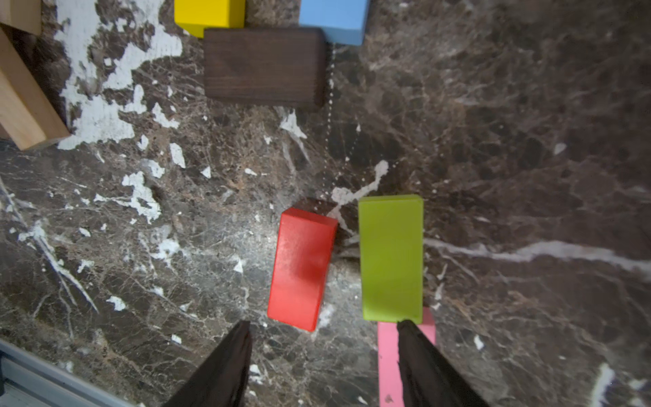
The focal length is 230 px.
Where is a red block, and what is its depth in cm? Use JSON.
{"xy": [301, 268], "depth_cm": 12.2}
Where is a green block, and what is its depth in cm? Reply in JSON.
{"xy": [391, 257], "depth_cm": 11.2}
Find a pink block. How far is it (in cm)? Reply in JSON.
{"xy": [388, 363], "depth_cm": 12.5}
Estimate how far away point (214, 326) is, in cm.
16.2
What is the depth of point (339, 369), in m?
0.148
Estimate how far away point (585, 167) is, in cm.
10.3
